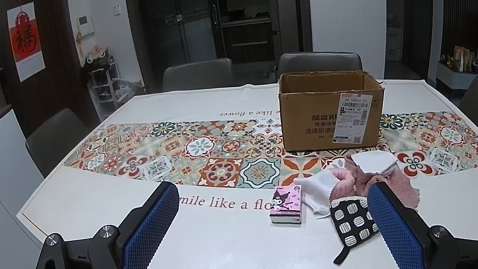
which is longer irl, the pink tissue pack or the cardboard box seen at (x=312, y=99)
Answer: the cardboard box
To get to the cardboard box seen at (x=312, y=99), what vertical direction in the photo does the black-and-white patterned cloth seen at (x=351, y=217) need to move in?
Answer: up
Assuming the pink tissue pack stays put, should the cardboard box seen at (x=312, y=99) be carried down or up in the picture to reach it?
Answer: down
